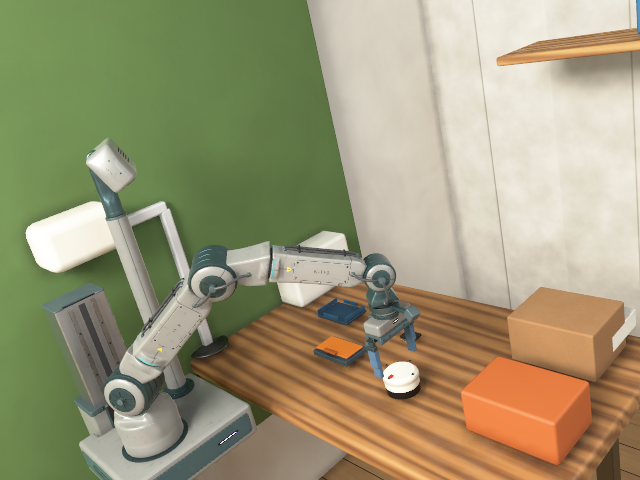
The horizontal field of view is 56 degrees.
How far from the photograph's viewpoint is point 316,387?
5.414ft

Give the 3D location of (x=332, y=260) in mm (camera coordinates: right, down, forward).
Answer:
(26, 43, 1262)

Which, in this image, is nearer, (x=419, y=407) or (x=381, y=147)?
(x=419, y=407)

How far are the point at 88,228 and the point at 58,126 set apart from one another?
0.29 m

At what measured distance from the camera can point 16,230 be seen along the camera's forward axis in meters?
1.55

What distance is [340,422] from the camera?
4.880ft

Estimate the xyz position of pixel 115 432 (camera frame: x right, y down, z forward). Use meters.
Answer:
(-0.527, 0.496, 1.546)

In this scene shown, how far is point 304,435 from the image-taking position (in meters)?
2.41

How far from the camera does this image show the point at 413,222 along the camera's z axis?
8.951 feet

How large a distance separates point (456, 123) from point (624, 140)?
72.9 cm

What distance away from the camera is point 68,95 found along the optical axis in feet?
5.24

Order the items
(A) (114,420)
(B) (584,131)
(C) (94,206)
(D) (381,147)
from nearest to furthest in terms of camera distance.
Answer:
(A) (114,420)
(C) (94,206)
(B) (584,131)
(D) (381,147)

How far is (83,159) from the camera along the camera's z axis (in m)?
1.64

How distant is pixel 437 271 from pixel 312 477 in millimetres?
1105

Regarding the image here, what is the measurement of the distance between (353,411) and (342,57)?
1393 mm

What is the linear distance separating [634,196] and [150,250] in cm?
177.6

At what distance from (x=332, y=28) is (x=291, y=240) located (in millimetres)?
820

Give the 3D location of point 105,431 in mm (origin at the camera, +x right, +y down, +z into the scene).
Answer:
(-557, 497, 1557)

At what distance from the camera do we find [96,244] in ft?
5.19

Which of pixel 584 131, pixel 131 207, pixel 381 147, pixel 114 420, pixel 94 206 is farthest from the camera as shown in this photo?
pixel 381 147

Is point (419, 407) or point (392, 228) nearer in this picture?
point (419, 407)

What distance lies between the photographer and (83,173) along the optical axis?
5.407 ft

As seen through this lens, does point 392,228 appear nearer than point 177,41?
No
